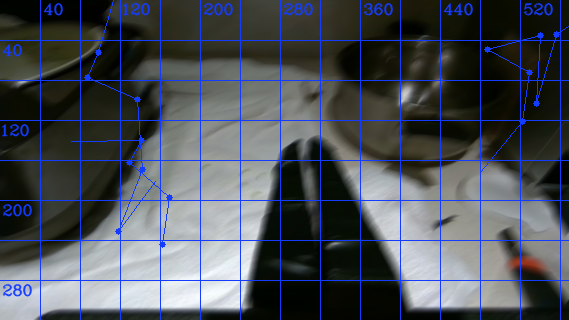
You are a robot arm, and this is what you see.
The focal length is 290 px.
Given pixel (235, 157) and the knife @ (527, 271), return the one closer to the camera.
the knife @ (527, 271)

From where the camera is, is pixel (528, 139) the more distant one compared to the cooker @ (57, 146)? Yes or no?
yes

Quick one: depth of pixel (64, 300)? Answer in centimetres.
30.3 cm

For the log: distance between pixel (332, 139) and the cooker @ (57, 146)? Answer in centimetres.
37.8 cm

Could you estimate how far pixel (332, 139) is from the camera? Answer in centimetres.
50.0 cm

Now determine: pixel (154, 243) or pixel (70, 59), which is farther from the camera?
pixel (70, 59)

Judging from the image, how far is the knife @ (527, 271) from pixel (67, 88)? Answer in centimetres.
54.3 cm

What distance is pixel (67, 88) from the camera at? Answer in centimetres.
30.6 cm

